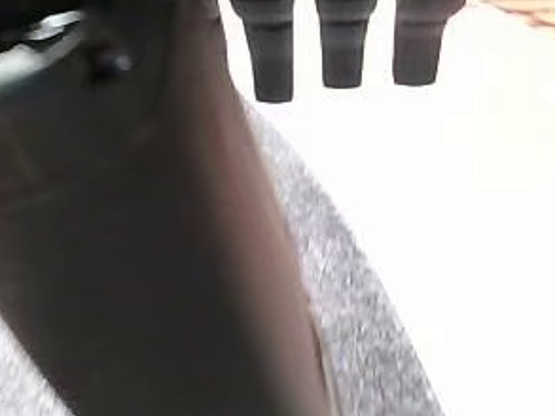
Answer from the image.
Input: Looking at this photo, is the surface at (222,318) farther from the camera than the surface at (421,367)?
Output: No.
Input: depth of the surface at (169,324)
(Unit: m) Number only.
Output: 0.07
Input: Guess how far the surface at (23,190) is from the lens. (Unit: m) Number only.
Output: 0.06
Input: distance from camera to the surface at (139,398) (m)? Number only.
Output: 0.08
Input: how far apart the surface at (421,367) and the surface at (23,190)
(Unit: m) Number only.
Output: 0.40
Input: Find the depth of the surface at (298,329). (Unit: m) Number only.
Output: 0.09
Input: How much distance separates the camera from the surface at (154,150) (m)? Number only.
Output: 0.06
